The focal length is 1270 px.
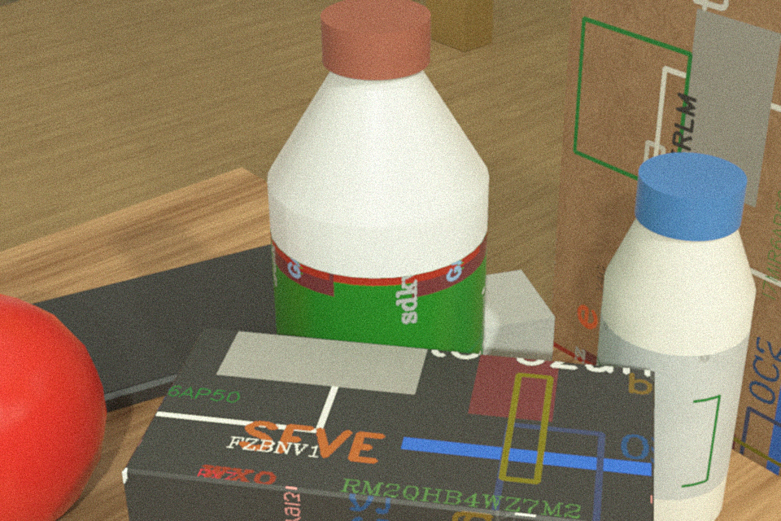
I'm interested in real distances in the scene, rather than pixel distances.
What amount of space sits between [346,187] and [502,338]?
12.2 cm

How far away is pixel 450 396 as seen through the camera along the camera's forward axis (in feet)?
1.093

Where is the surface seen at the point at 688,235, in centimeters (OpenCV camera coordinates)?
(8.2, -0.7, 35.2)

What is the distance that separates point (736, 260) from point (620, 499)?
0.095m

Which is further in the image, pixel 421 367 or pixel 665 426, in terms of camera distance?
pixel 665 426

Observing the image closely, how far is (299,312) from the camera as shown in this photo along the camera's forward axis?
14.47 inches

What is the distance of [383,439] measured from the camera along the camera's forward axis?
31.8 cm

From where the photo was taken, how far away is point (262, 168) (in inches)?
99.01

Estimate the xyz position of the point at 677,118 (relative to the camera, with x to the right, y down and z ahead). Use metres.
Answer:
(0.164, -0.081, 0.730)

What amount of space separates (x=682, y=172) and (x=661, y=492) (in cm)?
10.0

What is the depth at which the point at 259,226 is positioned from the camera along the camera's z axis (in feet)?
1.889

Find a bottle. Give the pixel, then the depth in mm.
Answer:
(684, 321), 358 mm

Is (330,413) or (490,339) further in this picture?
(490,339)

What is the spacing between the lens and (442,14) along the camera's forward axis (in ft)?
10.043

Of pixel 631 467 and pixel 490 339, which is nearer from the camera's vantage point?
pixel 631 467

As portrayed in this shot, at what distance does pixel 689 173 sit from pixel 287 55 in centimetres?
274.6

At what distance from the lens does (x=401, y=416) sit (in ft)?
1.069

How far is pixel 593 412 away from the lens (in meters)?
0.327
